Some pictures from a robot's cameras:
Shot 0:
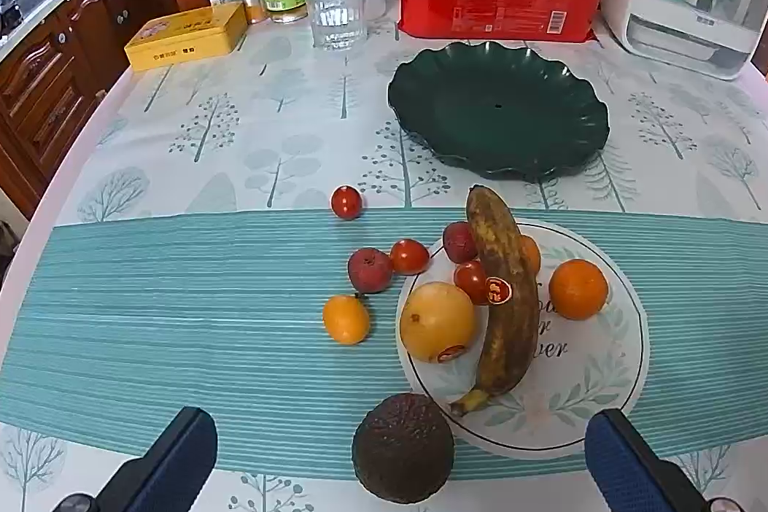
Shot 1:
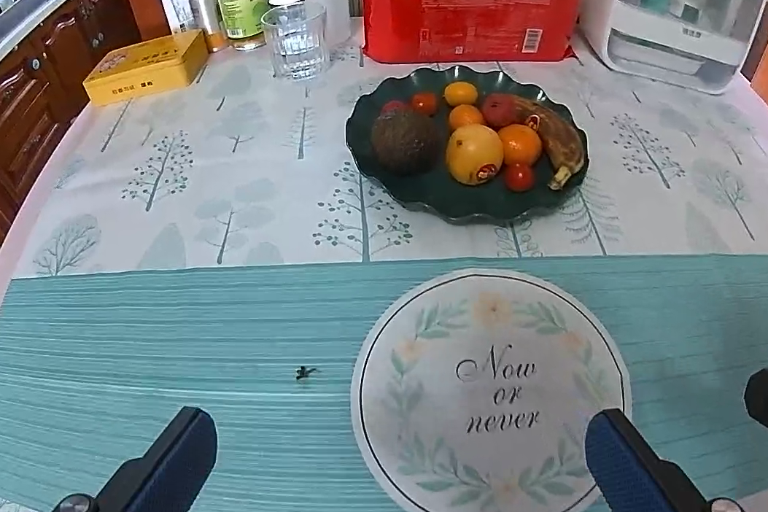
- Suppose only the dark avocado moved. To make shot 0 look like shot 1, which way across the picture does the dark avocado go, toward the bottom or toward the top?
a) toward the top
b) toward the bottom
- a
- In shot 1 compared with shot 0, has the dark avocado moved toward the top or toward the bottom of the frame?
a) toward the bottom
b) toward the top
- b
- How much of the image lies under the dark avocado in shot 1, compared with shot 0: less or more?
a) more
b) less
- a
